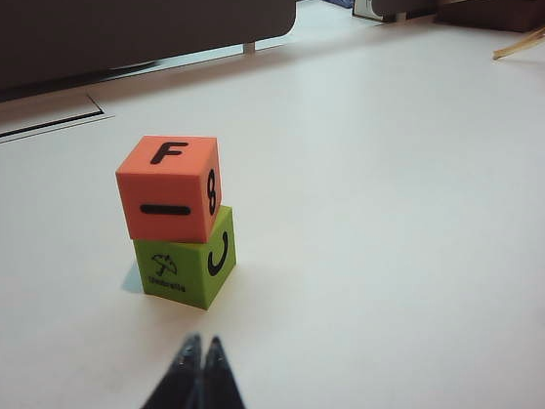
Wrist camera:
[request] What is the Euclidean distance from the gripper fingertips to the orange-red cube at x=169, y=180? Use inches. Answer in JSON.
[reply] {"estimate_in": 6.8}
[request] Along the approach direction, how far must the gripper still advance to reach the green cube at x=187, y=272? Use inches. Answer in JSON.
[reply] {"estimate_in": 6.2}
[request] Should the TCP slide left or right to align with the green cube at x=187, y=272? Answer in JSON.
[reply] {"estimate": "left"}
